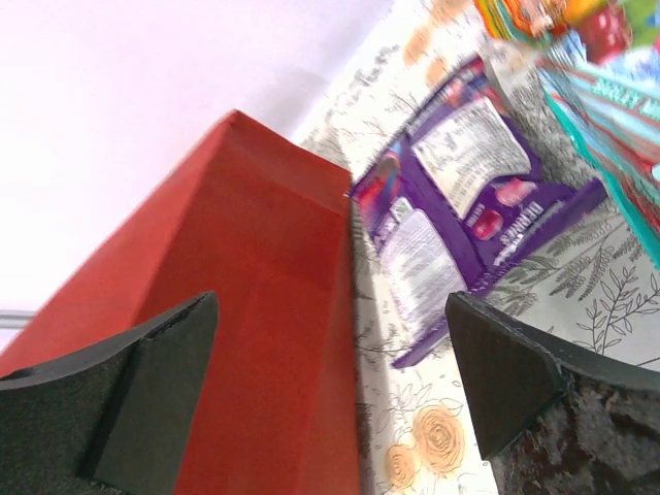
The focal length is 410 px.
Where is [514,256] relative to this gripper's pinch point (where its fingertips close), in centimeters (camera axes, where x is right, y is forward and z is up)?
(8.2, 3.2, 1.7)

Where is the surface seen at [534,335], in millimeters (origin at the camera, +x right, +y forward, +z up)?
(50, 100, -21)

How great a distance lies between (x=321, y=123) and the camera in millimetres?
416

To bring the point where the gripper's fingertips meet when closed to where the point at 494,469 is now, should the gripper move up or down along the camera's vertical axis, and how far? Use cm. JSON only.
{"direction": "down", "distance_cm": 4.0}

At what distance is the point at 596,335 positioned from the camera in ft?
0.602

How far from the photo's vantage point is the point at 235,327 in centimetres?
23.5

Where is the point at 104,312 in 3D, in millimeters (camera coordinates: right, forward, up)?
(-123, 215, -33)

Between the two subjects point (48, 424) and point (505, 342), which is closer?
point (48, 424)

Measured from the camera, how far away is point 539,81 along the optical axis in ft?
0.735

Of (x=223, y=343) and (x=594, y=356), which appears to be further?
(x=223, y=343)

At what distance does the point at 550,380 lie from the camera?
0.079 meters

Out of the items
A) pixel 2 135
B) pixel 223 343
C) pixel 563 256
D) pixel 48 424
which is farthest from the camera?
pixel 2 135

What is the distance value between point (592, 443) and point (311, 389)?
0.642ft

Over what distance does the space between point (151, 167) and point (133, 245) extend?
0.873 ft

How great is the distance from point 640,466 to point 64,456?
9.1 cm

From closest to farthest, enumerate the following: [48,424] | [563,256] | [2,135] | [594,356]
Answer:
1. [48,424]
2. [594,356]
3. [563,256]
4. [2,135]

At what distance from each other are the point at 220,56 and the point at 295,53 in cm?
7.1

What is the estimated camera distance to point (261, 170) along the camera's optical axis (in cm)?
29.3

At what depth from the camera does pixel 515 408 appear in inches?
3.75

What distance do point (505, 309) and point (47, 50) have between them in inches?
16.34

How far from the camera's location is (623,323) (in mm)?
176

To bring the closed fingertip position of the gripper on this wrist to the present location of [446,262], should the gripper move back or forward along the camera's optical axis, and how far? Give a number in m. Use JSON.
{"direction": "forward", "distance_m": 0.061}

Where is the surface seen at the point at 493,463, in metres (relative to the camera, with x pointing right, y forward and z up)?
(0.044, 0.109, -0.058)

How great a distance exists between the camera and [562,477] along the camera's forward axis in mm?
76

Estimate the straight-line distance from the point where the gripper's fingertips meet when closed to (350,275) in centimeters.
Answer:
17.3

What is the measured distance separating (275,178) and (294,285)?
0.083m

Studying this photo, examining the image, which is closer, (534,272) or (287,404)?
(534,272)
